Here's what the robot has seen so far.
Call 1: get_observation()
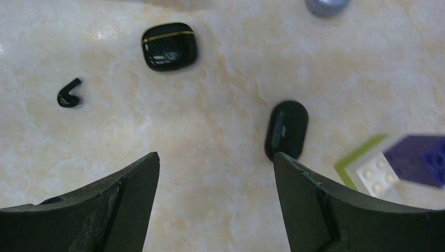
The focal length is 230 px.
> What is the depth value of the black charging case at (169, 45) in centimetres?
Estimated at 21.3 cm.
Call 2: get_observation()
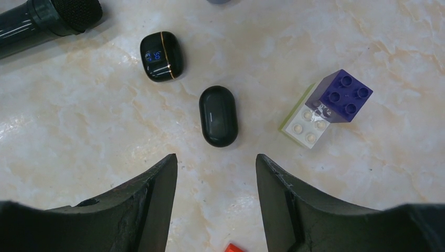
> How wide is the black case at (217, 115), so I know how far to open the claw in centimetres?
My estimate is 3.9 cm.
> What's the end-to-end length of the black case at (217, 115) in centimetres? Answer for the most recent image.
About 6.7 cm, I think.
